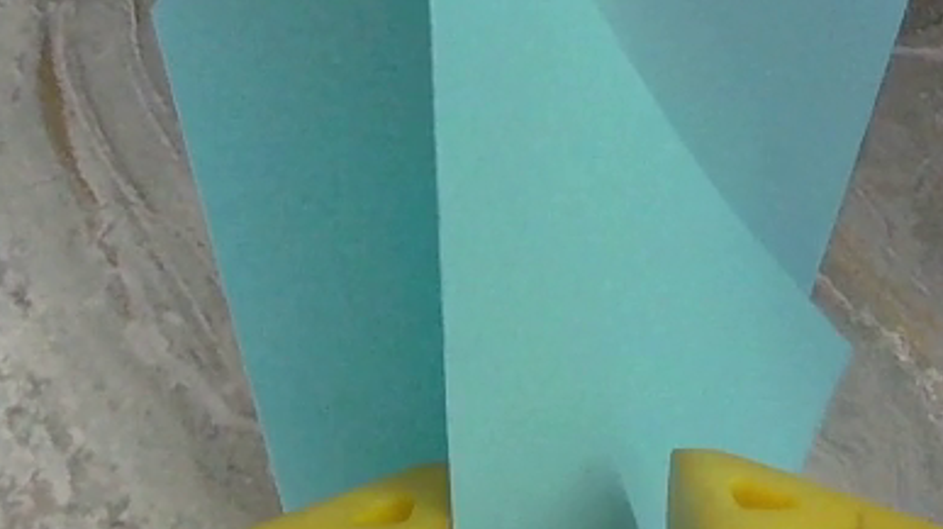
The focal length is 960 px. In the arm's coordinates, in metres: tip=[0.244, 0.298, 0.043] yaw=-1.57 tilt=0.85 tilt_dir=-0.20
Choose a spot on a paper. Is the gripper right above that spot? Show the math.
Paper: pixel (527, 45)
Going straight down, the gripper lands at: (576, 502)
Error right in the image: about -0.006 m
Error up in the image: about 0.048 m
Image right, in the arm's axes = (cos(yaw), sin(yaw)) = (cos(-1.57), sin(-1.57)) = (0.001, -1.000)
Image up, in the arm's axes = (-sin(yaw), cos(yaw)) = (1.000, 0.001)
Move = error right * image right + error up * image up = -0.006 * (0.001, -1.000) + 0.048 * (1.000, 0.001) = (0.048, 0.006) m
Target = tip + move = (0.244, 0.298) + (0.048, 0.006) = (0.292, 0.304) m
Length of the move = sqrt(0.048^2 + 0.006^2) = 0.048 m
Lined up (within 0.02 m)? 0.048 >= 0.02, so no
